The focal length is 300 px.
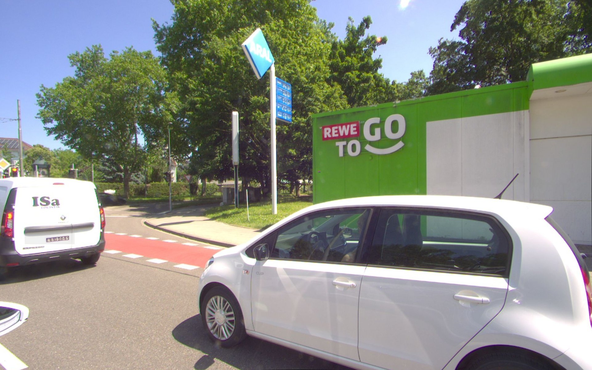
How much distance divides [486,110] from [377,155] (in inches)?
115

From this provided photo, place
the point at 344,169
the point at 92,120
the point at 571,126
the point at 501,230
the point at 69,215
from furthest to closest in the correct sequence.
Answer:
the point at 92,120
the point at 344,169
the point at 571,126
the point at 69,215
the point at 501,230

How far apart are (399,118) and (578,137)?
3974 millimetres

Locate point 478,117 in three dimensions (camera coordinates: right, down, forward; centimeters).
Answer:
(462, -180, 769)

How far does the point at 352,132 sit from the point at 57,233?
7.66 meters

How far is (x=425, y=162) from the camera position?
8.42 meters

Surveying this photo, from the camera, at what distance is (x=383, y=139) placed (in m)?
8.98

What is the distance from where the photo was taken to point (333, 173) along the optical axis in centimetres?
992

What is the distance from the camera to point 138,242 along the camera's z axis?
9.08 m

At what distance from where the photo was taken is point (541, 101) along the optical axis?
7.22 m

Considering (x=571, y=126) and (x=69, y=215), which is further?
(x=571, y=126)

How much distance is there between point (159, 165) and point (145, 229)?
2198 inches

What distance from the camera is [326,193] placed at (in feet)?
33.1

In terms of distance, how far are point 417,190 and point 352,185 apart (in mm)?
1945

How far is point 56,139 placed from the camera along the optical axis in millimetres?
38568

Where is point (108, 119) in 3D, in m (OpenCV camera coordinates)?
(-22.25, -8.04, 35.81)

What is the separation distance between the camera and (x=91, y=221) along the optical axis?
606 centimetres

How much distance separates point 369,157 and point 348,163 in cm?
70

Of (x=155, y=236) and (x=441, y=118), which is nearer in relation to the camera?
(x=441, y=118)

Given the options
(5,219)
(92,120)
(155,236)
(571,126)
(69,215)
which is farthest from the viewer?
(92,120)

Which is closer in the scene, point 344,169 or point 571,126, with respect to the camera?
point 571,126

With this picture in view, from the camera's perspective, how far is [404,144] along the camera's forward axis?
860 centimetres

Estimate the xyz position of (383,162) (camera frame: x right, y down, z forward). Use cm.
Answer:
(259, -82, 900)
